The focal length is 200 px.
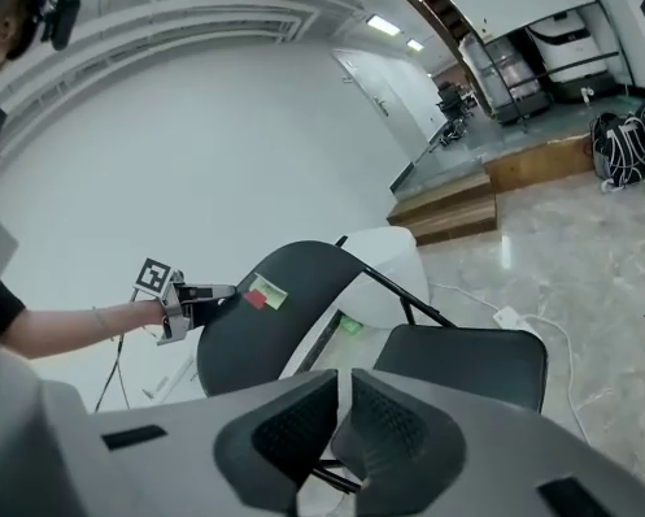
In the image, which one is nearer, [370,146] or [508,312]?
[508,312]

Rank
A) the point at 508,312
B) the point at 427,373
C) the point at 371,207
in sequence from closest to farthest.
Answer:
the point at 427,373
the point at 508,312
the point at 371,207

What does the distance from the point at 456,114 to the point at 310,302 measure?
20.351ft

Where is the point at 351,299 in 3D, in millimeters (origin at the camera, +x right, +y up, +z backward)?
(147, -212, -991)

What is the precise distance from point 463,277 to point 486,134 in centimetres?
209.6

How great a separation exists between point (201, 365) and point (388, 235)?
2.896ft

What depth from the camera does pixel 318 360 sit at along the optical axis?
1.28 metres

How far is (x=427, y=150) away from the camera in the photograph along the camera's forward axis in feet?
9.57

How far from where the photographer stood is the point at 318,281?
43.6 centimetres

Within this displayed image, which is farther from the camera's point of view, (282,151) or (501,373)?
(282,151)

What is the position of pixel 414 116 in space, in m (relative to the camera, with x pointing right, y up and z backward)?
(1.704, 2.766, -3.104)

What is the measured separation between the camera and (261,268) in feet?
1.43

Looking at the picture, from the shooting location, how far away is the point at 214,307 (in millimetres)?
382

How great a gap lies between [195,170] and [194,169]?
13 millimetres

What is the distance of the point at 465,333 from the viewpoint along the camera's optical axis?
359mm

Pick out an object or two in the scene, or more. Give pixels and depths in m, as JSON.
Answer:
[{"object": "chair", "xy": [286, 324], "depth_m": 0.386}]

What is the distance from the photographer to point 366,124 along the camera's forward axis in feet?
7.09

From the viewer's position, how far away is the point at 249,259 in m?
1.19
